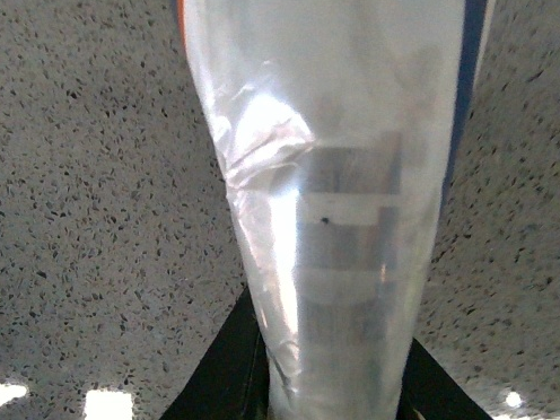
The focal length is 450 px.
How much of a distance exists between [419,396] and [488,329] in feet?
0.367

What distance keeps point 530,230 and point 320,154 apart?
0.129 metres

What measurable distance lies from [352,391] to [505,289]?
4.71 inches

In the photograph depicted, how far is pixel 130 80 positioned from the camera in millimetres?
169

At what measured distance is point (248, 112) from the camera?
0.210 feet

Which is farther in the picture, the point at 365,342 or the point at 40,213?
the point at 40,213

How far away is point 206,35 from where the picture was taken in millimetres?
66

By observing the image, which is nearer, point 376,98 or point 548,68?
point 376,98

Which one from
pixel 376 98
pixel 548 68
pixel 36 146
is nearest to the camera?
pixel 376 98

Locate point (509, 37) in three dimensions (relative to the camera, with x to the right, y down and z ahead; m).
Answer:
(0.079, -0.059, 0.154)

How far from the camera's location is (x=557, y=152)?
0.157 metres

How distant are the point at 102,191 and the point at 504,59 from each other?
0.509ft

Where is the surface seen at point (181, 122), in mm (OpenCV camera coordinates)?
(-38, -33, 168)

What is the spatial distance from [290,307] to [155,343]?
129 millimetres

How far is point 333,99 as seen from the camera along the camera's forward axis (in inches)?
2.36

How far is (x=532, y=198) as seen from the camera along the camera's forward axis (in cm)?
15.9

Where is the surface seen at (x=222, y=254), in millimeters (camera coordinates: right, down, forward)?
(-22, 17, 171)

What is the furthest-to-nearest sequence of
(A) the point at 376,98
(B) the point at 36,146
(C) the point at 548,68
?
(B) the point at 36,146 → (C) the point at 548,68 → (A) the point at 376,98

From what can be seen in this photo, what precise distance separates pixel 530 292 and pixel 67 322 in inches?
6.92

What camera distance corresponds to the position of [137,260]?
175 millimetres

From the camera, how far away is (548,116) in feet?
0.511

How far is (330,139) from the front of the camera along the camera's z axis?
61 mm
